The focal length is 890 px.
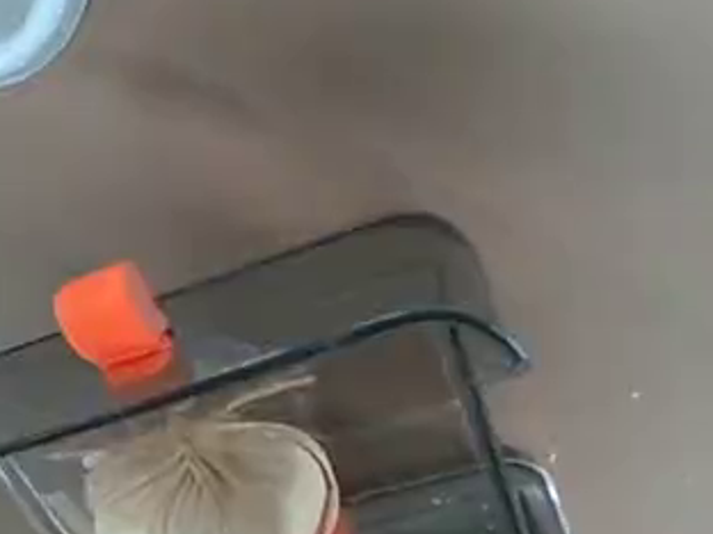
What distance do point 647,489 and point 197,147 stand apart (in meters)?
0.18

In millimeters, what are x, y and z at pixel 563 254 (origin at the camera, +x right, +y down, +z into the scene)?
(54, -3, 241)

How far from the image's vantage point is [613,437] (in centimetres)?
27.3

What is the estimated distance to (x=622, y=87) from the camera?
8.65 inches

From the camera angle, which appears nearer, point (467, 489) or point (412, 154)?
point (412, 154)

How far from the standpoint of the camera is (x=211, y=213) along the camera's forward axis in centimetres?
23.0

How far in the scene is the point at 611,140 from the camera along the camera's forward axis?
226 millimetres

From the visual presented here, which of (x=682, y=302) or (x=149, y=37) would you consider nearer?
(x=149, y=37)

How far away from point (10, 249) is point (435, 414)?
0.430ft

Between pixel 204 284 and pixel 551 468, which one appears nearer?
pixel 204 284

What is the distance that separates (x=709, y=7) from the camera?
0.21 m

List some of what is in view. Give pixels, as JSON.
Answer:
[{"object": "smoky transparent drawer", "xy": [428, 377]}]

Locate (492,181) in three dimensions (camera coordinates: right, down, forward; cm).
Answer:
(3.3, -2.1, 22.9)

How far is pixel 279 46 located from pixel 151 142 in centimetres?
4.0

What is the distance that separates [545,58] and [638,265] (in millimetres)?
64

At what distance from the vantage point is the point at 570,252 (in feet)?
0.79

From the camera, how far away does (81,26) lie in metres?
0.20

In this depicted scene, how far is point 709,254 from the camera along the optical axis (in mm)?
243
